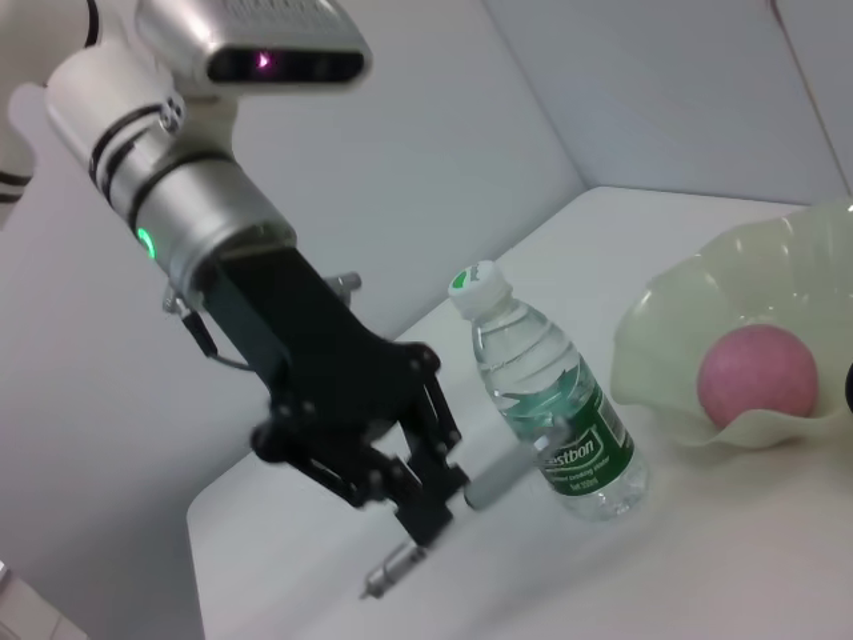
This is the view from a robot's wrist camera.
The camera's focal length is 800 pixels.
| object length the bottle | 18 centimetres |
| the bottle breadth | 6 centimetres |
